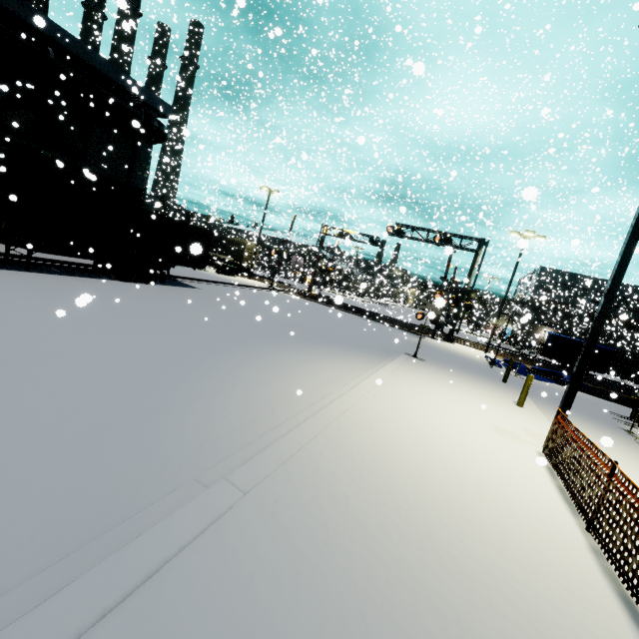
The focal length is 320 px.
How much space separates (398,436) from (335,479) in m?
2.25

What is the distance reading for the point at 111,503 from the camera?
3.27 meters

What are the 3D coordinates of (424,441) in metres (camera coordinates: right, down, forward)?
(2.03, 2.36, 6.16)

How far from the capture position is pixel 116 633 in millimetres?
2043

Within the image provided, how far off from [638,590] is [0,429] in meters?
7.52

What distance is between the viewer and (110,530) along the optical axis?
9.52 feet

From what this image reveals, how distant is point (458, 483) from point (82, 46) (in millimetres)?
24497

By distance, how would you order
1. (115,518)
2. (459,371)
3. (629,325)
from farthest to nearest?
(629,325) → (459,371) → (115,518)

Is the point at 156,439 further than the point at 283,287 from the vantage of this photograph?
No

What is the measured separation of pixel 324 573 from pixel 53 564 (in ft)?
7.20

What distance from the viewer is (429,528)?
149 inches

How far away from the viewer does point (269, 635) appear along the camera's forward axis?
2.27 metres

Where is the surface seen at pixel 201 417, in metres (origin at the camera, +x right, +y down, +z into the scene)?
(-1.97, 1.64, 5.33)

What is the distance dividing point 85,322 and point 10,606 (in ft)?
24.9

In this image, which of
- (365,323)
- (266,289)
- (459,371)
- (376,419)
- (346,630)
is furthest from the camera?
(266,289)

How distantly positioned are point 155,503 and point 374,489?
264 centimetres

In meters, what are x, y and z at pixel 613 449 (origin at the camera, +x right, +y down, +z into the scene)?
(8.91, 3.95, 9.68)

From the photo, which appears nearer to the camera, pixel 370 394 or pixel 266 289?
pixel 370 394

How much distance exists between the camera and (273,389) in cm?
734

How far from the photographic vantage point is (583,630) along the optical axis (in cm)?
300

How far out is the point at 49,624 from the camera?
1.97 m

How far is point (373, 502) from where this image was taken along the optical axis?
3996mm

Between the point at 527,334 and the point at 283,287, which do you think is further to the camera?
the point at 527,334
